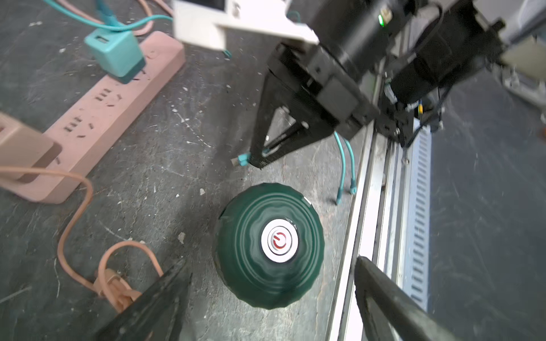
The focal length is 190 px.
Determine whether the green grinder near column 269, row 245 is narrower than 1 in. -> No.
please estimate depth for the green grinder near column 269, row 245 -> About 4.8 in.
